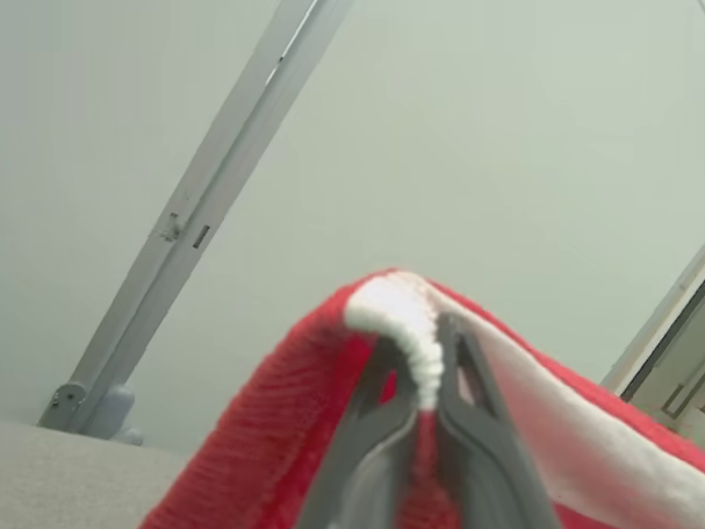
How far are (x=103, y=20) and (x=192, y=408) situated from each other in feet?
1.76

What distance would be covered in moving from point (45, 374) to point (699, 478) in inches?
31.19

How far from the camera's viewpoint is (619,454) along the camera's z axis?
128 mm

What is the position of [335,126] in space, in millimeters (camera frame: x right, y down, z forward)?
(-21, -188, 792)

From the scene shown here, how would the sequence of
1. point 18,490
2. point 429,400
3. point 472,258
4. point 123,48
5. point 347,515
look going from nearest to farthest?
1. point 347,515
2. point 429,400
3. point 18,490
4. point 123,48
5. point 472,258

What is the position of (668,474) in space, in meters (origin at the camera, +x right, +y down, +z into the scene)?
(0.080, 0.053, 0.133)

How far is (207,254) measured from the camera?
791mm

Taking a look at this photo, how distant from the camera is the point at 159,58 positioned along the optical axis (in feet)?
2.19

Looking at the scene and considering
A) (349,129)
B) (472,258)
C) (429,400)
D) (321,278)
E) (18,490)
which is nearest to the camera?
(429,400)

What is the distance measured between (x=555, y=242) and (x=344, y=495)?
1.06m

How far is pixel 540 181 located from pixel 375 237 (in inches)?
12.71

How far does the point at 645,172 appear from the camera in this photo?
106.3 centimetres

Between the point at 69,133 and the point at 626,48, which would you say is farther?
the point at 626,48

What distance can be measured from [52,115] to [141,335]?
0.30 metres

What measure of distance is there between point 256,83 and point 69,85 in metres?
0.20

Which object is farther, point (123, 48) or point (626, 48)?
point (626, 48)

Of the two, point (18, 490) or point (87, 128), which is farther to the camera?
point (87, 128)

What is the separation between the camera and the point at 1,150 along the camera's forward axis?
0.64 metres

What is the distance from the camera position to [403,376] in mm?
89

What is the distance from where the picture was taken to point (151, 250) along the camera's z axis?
755mm

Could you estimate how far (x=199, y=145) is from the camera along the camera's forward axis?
727mm

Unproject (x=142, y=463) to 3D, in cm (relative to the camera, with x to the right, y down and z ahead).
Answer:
(-17.5, 16.7, 48.2)

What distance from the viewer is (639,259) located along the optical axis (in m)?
1.17
